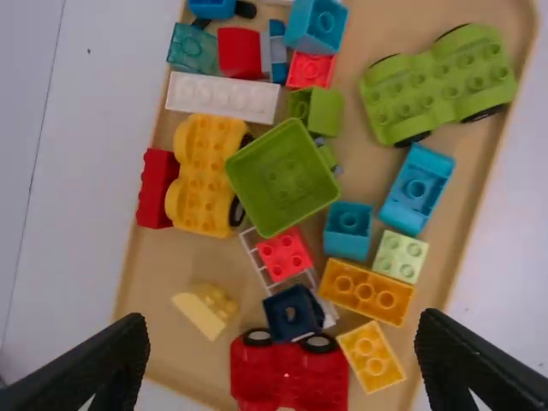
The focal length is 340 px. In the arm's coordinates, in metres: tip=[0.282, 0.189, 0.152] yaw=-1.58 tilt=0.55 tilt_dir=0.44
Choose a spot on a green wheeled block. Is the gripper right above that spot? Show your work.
Green wheeled block: at (438, 83)
Spot straight below the gripper: (338, 261)
Offset right in the picture ≈ 0.071 m
Offset up in the picture ≈ 0.123 m
Picture right, in the arm's axes = (cos(yaw), sin(yaw)) = (cos(-1.58), sin(-1.58)) = (-0.009, -1.000)
Picture up, in the arm's axes = (-sin(yaw), cos(yaw)) = (1.000, -0.009)
Move = offset right × picture right + offset up × picture up = 0.071 × (-0.009, -1.000) + 0.123 × (1.000, -0.009) = (0.122, -0.072) m
Target = tip + move = (0.282, 0.189) + (0.122, -0.072) = (0.404, 0.117) m
Distance to move = √(0.122² + (-0.072)²) = 0.142 m
Lined up (within 0.02 m)? 0.142 ≥ 0.02, so no
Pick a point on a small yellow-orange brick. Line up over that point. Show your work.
Small yellow-orange brick: at (370, 354)
Spot straight below the gripper: (338, 261)
Offset right in the picture ≈ 0.023 m
Offset up in the picture ≈ -0.070 m
Picture right, in the arm's axes = (cos(yaw), sin(yaw)) = (cos(-1.58), sin(-1.58)) = (-0.009, -1.000)
Picture up, in the arm's axes = (-sin(yaw), cos(yaw)) = (1.000, -0.009)
Move = offset right × picture right + offset up × picture up = 0.023 × (-0.009, -1.000) + (-0.070) × (1.000, -0.009) = (-0.070, -0.022) m
Target = tip + move = (0.282, 0.189) + (-0.070, -0.022) = (0.212, 0.167) m
Distance to move = √((-0.070)² + (-0.022)²) = 0.073 m
Already lined up (within 0.02 m)? 0.073 ≥ 0.02, so no
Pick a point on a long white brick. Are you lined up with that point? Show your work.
Long white brick: at (223, 96)
Spot straight below the gripper: (338, 261)
Offset right in the picture ≈ -0.091 m
Offset up in the picture ≈ 0.134 m
Picture right, in the arm's axes = (cos(yaw), sin(yaw)) = (cos(-1.58), sin(-1.58)) = (-0.009, -1.000)
Picture up, in the arm's axes = (-sin(yaw), cos(yaw)) = (1.000, -0.009)
Move = offset right × picture right + offset up × picture up = -0.091 × (-0.009, -1.000) + 0.134 × (1.000, -0.009) = (0.135, 0.090) m
Target = tip + move = (0.282, 0.189) + (0.135, 0.090) = (0.417, 0.279) m
Distance to move = √(0.135² + 0.090²) = 0.162 m
Lined up (within 0.02 m)? 0.162 ≥ 0.02, so no
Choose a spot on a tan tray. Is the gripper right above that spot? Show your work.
Tan tray: at (479, 183)
Spot straight below the gripper: (338, 261)
Offset right in the picture ≈ 0.103 m
Offset up in the picture ≈ 0.057 m
Picture right, in the arm's axes = (cos(yaw), sin(yaw)) = (cos(-1.58), sin(-1.58)) = (-0.009, -1.000)
Picture up, in the arm's axes = (-sin(yaw), cos(yaw)) = (1.000, -0.009)
Move = offset right × picture right + offset up × picture up = 0.103 × (-0.009, -1.000) + 0.057 × (1.000, -0.009) = (0.056, -0.104) m
Target = tip + move = (0.282, 0.189) + (0.056, -0.104) = (0.338, 0.085) m
Distance to move = √(0.056² + (-0.104)²) = 0.118 m
Lined up (within 0.02 m)? 0.118 ≥ 0.02, so no
